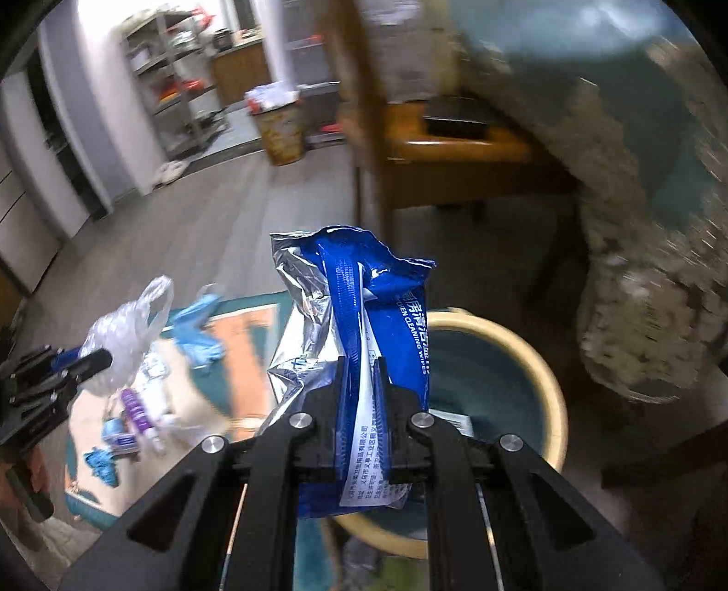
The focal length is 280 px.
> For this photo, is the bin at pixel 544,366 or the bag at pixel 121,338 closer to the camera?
bag
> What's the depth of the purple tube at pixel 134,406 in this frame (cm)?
28.1
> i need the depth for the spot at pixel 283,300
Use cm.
38.9
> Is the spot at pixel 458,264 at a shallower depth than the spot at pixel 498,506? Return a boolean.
false
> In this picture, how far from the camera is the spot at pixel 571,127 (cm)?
17.7
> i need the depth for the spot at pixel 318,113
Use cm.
118.4
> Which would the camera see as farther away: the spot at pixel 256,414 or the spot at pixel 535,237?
spot at pixel 535,237
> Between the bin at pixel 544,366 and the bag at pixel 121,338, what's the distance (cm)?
39.9
